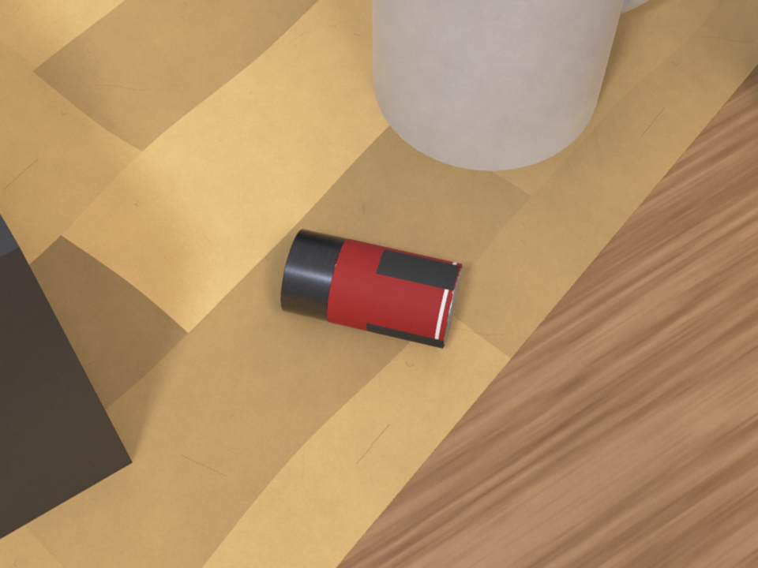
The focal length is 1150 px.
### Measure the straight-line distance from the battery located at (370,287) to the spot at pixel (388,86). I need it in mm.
Just about 79 millimetres.

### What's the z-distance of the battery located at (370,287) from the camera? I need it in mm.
Its depth is about 333 millimetres.

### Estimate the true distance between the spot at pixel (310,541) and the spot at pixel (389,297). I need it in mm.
Roughly 72 millimetres.

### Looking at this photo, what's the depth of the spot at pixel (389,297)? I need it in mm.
332 millimetres or so.

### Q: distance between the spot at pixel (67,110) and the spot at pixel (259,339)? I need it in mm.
113 millimetres or so.

